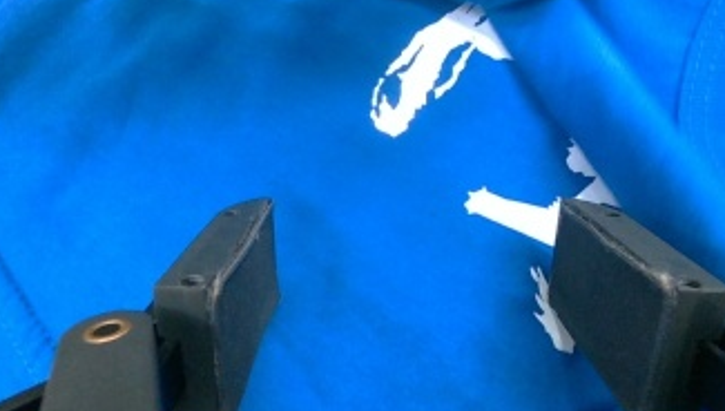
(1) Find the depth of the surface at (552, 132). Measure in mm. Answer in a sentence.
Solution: Measured from the camera, the surface at (552, 132) is 121 mm away.
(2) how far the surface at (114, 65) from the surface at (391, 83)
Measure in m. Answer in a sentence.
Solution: Going straight from the surface at (114, 65) to the surface at (391, 83) covers 0.085 m.
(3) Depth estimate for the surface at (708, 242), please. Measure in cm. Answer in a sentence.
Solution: The camera sees the surface at (708, 242) at a depth of 8.4 cm.
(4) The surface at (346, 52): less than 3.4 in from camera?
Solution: no
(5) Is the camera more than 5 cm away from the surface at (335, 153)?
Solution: yes
